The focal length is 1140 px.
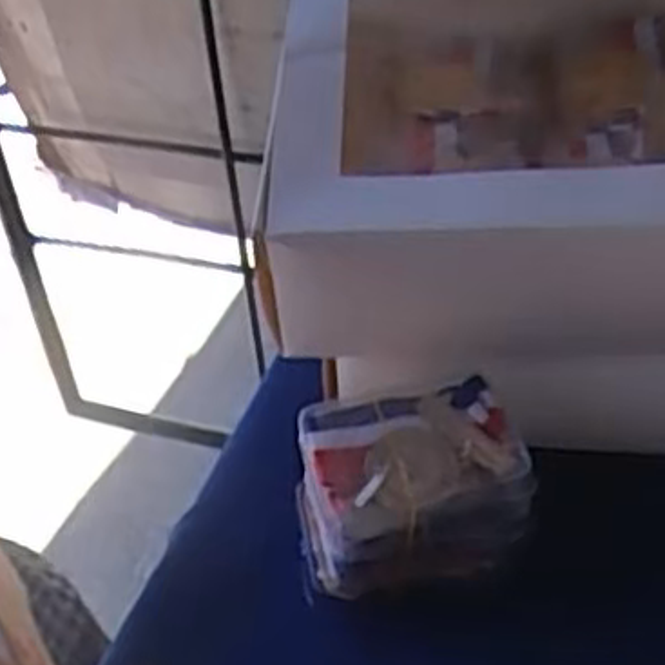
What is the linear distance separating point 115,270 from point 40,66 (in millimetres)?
1050

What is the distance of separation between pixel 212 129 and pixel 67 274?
3.859ft

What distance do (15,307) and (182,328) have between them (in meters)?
0.333

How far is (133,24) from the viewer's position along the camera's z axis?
83.9cm

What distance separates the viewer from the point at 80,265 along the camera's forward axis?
1961 millimetres

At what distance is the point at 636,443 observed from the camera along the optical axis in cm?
47.8

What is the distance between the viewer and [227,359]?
1937 mm

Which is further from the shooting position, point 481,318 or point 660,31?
point 660,31

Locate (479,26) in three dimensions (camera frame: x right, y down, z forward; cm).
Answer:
(6.5, -13.6, 49.9)

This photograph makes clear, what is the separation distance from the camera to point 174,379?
2022 mm

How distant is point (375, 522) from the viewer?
41.7 centimetres

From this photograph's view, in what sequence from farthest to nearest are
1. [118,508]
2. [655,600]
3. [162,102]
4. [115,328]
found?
[115,328] > [118,508] > [162,102] > [655,600]

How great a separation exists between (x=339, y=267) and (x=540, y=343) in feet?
0.283

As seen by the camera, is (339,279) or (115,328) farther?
(115,328)

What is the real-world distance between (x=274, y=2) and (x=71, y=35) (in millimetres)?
177

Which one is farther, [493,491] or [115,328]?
[115,328]

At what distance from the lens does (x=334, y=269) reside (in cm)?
41.3

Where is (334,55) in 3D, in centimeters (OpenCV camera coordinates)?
(0.1, -11.2, 45.6)

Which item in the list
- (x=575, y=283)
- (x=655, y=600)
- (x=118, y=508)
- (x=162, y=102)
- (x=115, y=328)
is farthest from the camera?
(x=115, y=328)

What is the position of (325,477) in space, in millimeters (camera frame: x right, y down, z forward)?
(-3, 53, 423)

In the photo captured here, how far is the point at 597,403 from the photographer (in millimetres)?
463

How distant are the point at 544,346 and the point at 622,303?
0.120 ft

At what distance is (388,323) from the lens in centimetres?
43.6
